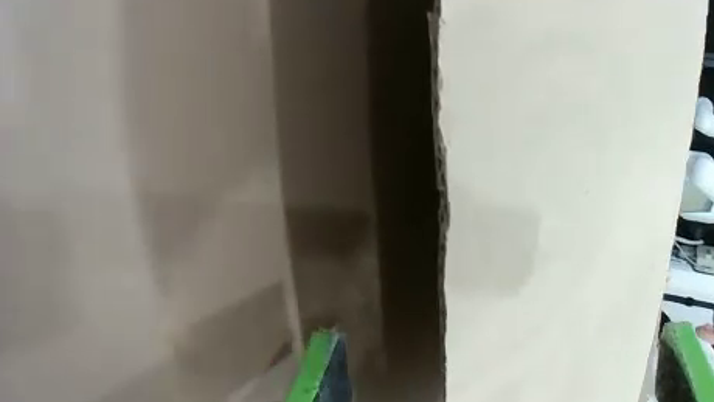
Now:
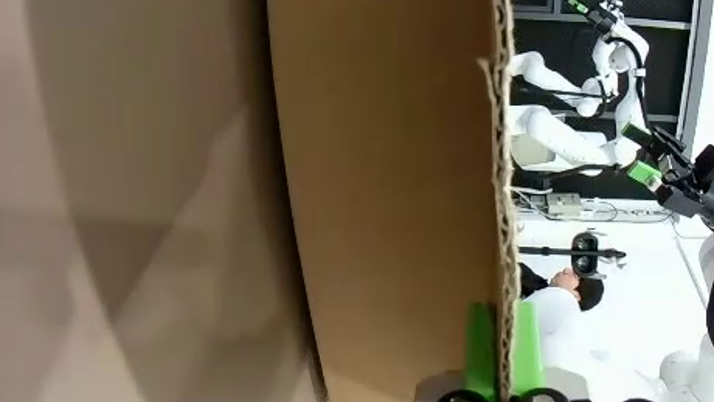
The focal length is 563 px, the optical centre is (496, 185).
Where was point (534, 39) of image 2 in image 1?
[707, 86]
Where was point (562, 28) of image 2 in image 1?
out of view
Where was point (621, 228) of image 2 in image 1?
out of view
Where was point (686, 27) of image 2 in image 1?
out of view
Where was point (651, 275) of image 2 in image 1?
out of view
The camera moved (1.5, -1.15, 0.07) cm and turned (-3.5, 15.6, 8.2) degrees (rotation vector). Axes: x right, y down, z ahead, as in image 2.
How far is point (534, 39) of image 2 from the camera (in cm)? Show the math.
Same point in image 1: (707, 86)
Lens distortion: too large to triangulate
Depth ≈ 479.2 cm
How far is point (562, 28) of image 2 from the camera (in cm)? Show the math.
Same point in image 1: out of view, so can't triangulate
Depth ≈ 471.3 cm
